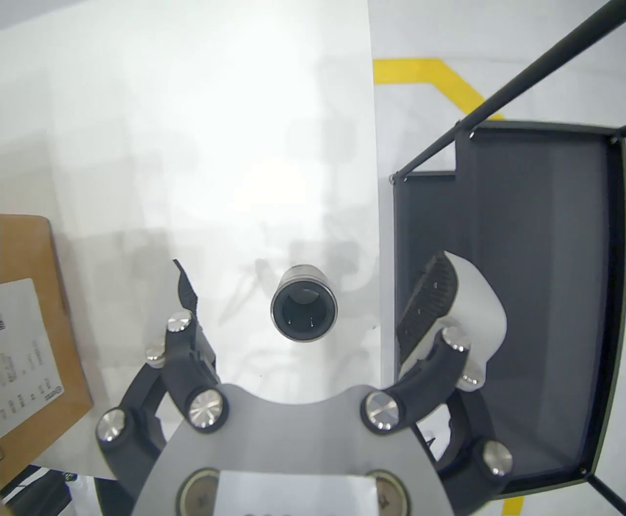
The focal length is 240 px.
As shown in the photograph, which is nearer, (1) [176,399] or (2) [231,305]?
(1) [176,399]

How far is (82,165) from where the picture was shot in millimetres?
248

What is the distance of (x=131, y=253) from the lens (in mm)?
253

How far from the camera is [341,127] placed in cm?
23.4

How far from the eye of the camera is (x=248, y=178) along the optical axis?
0.794 ft

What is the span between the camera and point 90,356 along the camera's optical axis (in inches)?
10.45

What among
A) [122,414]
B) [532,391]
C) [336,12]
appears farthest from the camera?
[532,391]

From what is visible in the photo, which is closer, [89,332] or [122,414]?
[122,414]

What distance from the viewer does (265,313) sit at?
252 mm

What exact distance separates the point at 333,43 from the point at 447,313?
27.9cm

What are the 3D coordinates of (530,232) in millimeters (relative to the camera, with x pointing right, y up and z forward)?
(458, 34, 433)

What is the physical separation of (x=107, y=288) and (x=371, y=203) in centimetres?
30.3

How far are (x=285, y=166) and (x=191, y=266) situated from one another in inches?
5.69

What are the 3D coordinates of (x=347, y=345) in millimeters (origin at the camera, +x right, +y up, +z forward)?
(49, -104, 252)

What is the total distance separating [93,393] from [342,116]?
427 millimetres

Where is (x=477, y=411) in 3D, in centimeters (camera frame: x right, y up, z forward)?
(5.4, -5.0, 6.7)

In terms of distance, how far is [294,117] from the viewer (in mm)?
235

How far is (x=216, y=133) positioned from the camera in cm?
24.0

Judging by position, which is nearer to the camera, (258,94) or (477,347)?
(477,347)

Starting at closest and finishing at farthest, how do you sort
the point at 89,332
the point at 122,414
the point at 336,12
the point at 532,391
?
the point at 122,414
the point at 336,12
the point at 89,332
the point at 532,391

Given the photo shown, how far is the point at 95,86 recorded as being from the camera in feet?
0.79

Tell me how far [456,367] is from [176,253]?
0.26 meters

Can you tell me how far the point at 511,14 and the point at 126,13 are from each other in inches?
54.32
